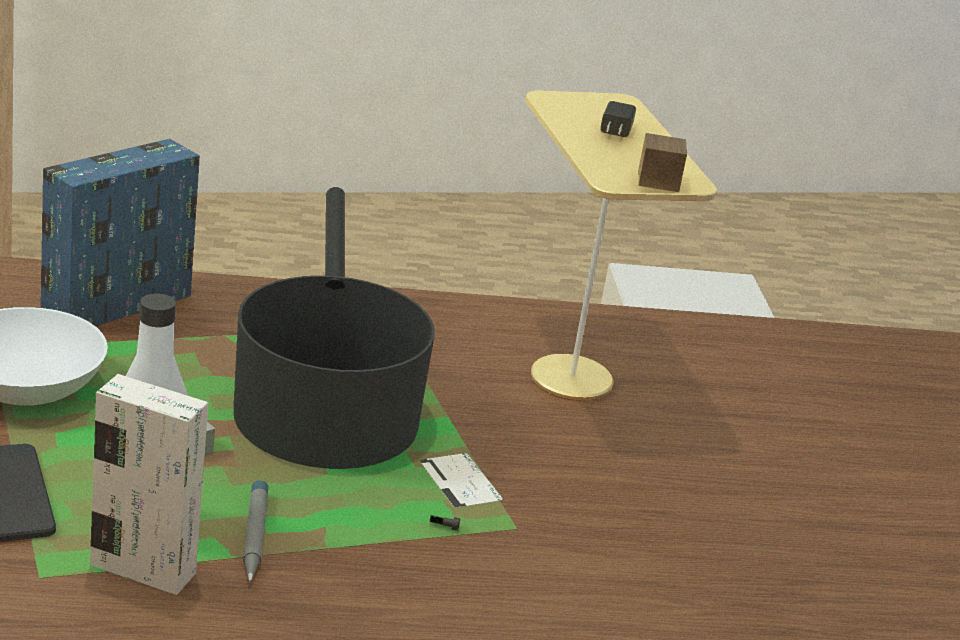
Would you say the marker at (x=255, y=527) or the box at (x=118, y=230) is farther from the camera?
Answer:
The box sits farther back.
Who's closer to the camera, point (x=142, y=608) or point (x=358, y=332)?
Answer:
I'd say point (x=142, y=608).
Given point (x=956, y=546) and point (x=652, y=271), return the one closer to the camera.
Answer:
Going with point (x=956, y=546).
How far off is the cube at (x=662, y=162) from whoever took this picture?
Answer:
Depth: 5.4ft.
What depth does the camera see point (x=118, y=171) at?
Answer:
Roughly 5.9ft from the viewpoint.
